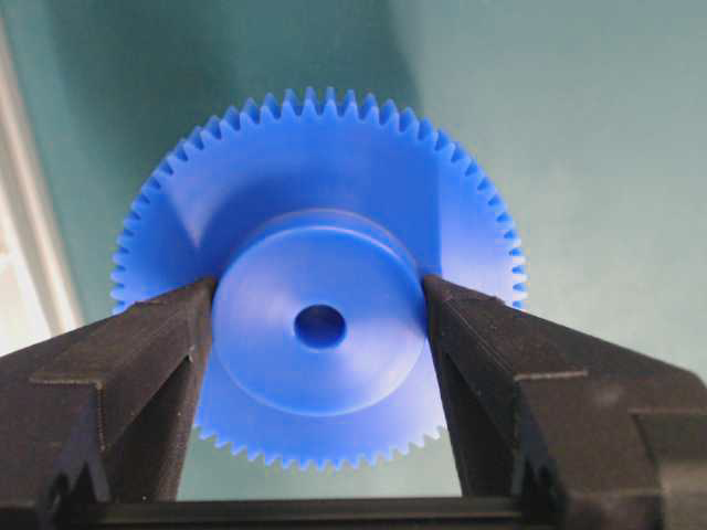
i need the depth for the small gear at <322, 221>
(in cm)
About 15.4 cm from the camera.
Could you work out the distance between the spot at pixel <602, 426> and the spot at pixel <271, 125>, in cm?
Around 9.9 cm.
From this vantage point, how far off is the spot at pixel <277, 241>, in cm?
Its depth is about 15.2 cm.
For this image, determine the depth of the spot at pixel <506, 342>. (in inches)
Maybe 4.5 in.
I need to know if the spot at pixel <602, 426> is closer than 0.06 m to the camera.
no
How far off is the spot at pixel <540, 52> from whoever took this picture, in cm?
21.2 cm or so.
